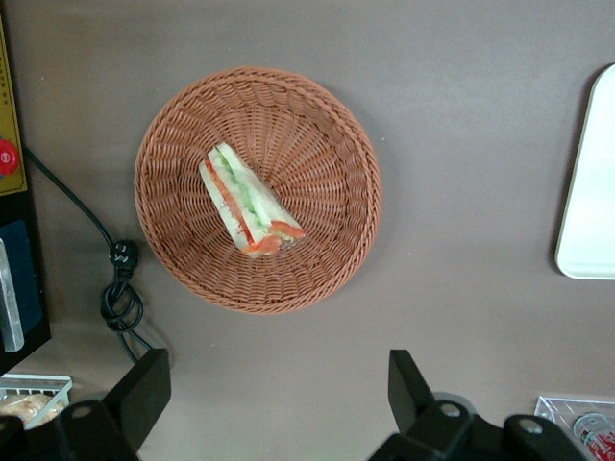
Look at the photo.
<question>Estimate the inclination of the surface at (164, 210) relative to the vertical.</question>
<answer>About 32°</answer>
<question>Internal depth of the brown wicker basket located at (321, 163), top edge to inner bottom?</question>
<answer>About 4 centimeters</answer>
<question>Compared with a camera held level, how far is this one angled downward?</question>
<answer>About 74°</answer>
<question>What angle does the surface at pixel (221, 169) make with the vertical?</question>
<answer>About 48°</answer>
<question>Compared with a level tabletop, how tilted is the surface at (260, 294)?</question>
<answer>About 61°</answer>
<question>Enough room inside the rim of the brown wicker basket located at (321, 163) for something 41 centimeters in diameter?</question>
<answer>No</answer>
